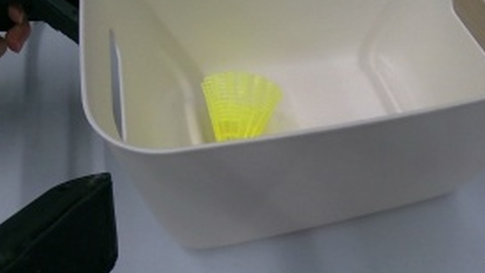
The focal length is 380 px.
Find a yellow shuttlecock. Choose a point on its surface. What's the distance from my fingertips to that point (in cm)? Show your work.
Where the fingertips would meet: at (294, 179), depth ~ 11.2 cm
Yellow shuttlecock: at (242, 95), depth ~ 29.8 cm
Forward = object depth - fingertip depth = 29.8 - 11.2 = 18.6 cm
Right of the fingertips ~ -2.5 cm
Down from the fingertips ~ -5.4 cm
Straight-line distance = sqrt(forward**2 + right**2 + down**2) = sqrt(18.6**2 + (-2.5)**2 + (-5.4)**2) = 19.5 cm
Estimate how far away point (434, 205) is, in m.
0.306
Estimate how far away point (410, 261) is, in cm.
28.1
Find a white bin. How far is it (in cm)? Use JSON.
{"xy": [422, 43], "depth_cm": 33.1}
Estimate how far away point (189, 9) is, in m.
0.304
